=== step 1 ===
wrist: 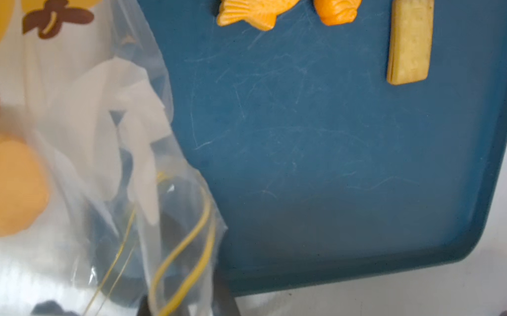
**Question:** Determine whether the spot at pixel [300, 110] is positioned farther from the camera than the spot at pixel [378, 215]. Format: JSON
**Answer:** {"estimate": false}

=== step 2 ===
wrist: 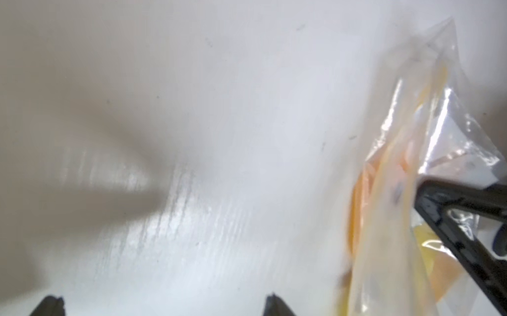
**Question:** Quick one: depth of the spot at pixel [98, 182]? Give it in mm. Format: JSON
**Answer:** {"estimate_mm": 96}

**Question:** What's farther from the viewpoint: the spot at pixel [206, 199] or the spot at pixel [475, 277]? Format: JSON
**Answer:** {"estimate": "spot at pixel [475, 277]"}

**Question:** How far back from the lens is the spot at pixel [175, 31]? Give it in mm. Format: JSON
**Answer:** {"estimate_mm": 95}

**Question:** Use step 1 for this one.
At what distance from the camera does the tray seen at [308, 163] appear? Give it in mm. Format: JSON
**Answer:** {"estimate_mm": 240}

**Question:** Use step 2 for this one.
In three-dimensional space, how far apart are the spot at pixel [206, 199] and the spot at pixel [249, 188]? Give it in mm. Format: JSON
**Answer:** {"estimate_mm": 19}

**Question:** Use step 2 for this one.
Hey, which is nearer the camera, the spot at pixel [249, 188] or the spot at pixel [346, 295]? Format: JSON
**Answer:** {"estimate": "spot at pixel [249, 188]"}

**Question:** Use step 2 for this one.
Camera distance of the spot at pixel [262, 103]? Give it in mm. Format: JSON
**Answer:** {"estimate_mm": 124}

